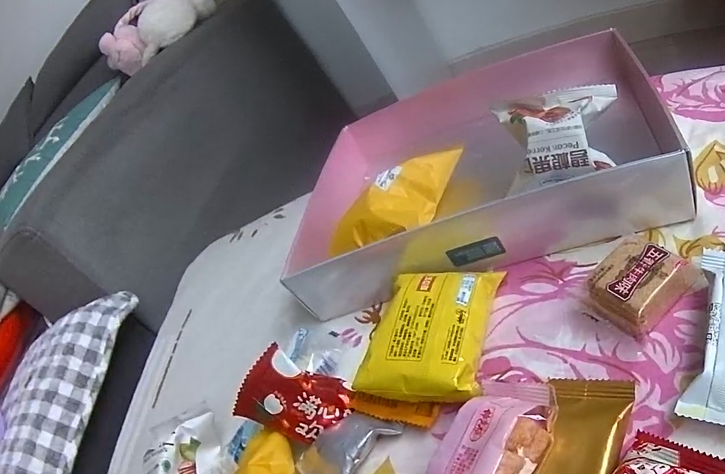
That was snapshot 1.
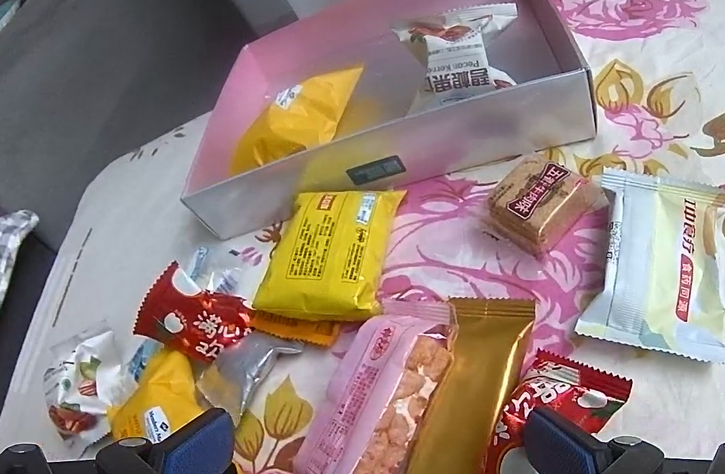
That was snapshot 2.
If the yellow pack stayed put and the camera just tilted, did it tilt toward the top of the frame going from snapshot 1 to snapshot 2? no
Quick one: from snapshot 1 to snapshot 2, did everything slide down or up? up
